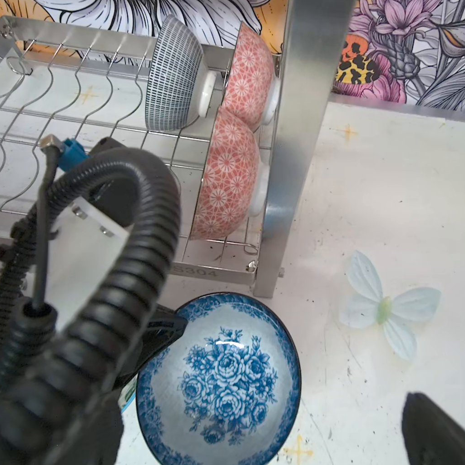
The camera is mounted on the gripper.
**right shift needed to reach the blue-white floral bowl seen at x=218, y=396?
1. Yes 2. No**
2

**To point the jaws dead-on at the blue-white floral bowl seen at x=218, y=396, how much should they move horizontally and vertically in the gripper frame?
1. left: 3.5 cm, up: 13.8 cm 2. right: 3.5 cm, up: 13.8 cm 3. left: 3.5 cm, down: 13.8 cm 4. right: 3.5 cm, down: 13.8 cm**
3

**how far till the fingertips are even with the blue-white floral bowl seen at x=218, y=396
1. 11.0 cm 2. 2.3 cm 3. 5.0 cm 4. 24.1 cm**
1

